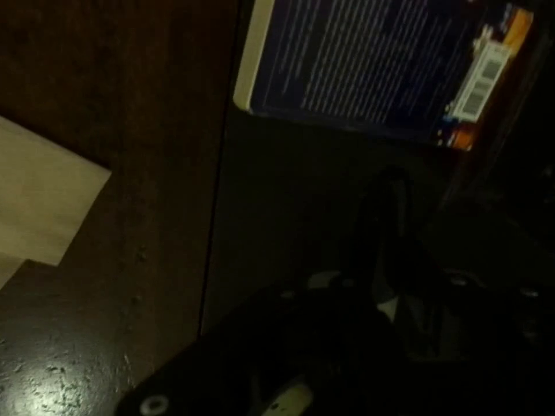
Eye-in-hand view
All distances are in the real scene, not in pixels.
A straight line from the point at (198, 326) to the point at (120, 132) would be 20 centimeters long.
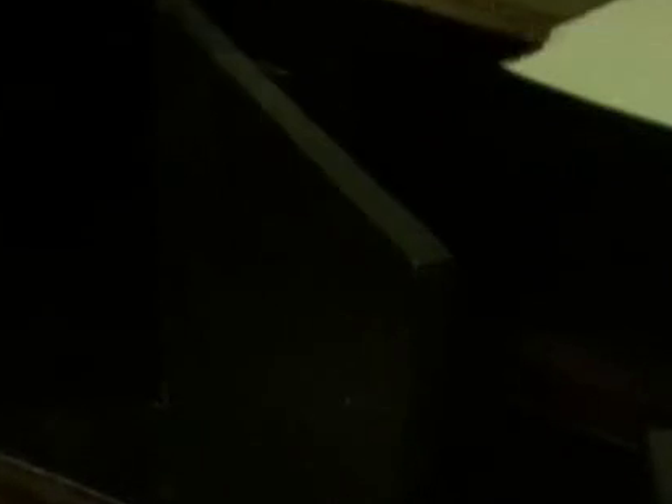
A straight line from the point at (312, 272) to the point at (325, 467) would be 5 centimeters long.
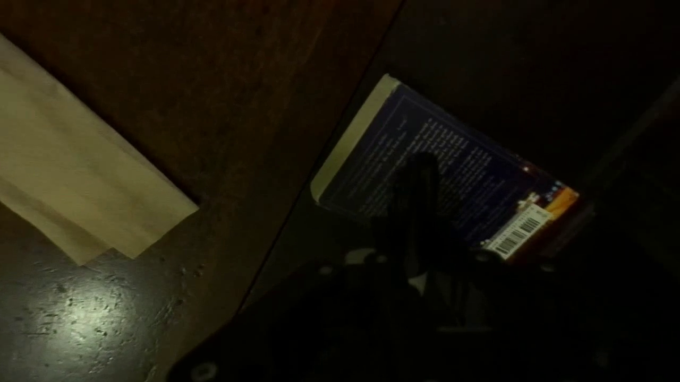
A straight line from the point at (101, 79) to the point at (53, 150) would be 7 centimeters long.
